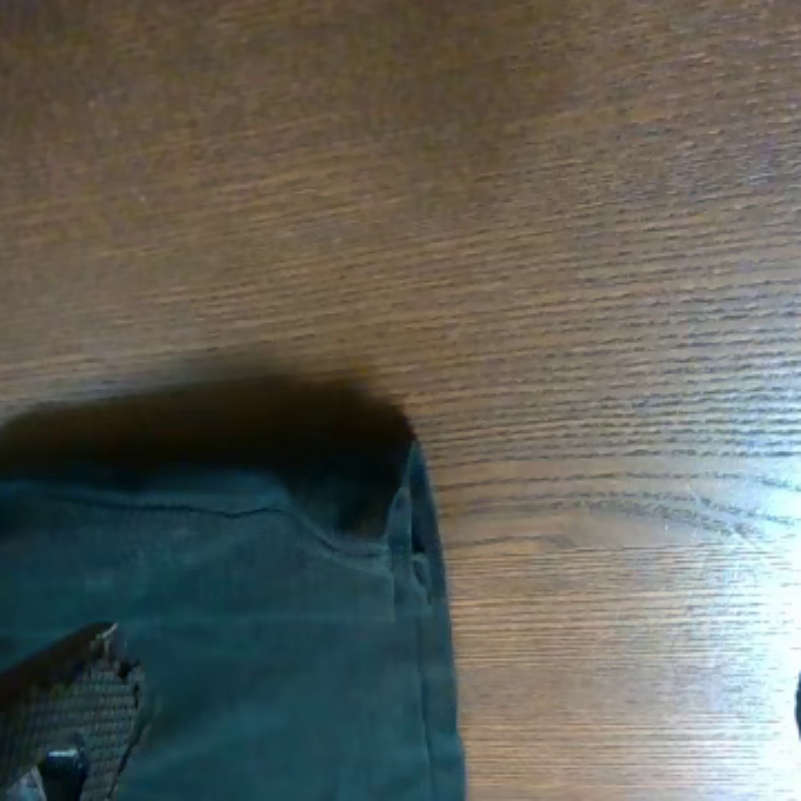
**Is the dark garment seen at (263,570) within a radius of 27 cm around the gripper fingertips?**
yes

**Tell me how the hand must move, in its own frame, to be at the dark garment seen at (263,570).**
left 5.9 cm, down 6.1 cm, forward 9.7 cm

